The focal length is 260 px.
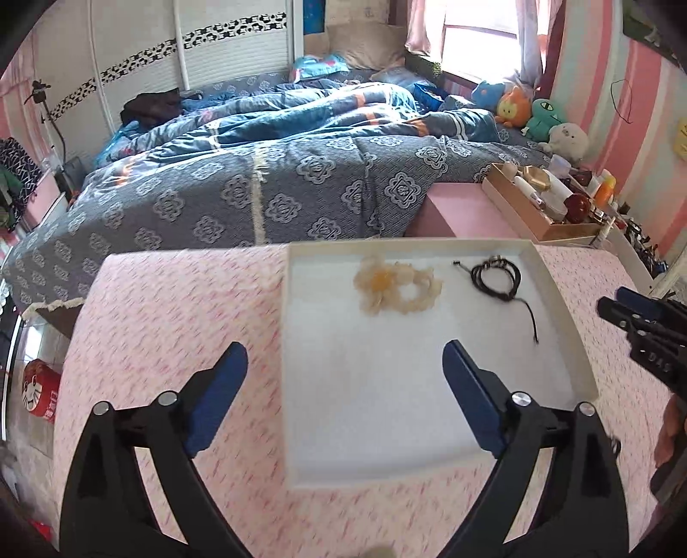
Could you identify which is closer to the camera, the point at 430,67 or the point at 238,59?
the point at 430,67

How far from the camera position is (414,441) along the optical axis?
0.622 feet

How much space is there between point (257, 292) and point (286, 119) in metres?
0.943

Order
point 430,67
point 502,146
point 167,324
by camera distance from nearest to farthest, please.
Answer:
1. point 167,324
2. point 502,146
3. point 430,67

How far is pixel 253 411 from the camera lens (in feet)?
0.666

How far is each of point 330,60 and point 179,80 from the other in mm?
1347

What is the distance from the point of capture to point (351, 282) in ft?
0.950

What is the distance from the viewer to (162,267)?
0.300m

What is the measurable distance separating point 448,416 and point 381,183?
490 millimetres

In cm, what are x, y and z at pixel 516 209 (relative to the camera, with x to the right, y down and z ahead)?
(38.6, -14.4, 48.7)

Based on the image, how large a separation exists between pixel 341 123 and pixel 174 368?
3.415 ft

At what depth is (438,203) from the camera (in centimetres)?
54.4

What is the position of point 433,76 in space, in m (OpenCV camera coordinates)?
(0.611, -1.347, 1.360)

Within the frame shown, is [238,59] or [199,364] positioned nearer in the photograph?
[199,364]

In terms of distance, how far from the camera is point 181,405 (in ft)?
0.211

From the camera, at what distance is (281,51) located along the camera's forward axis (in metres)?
1.587

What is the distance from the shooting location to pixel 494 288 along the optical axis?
29.0cm

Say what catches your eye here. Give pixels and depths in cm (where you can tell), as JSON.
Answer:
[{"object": "shallow white tray", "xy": [554, 295], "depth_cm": 26.0}, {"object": "blue patterned blanket", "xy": [266, 189], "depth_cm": 52.9}, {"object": "cream fabric flower scrunchie", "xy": [395, 285], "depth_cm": 27.1}, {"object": "black cord bracelet", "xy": [495, 277]}]
